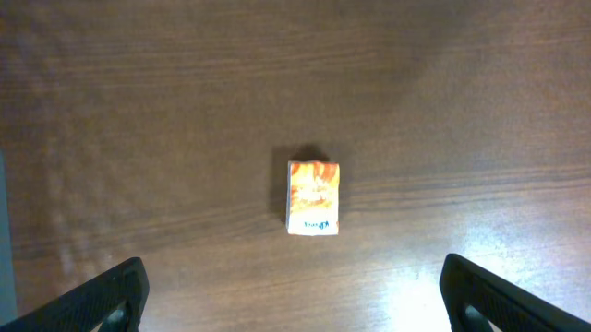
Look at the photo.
Ignoring sideways offset, the orange pack is ahead of the fingertips along the approach axis by 19.4 centimetres.
Compared with the jaws, the orange pack is off to the right.
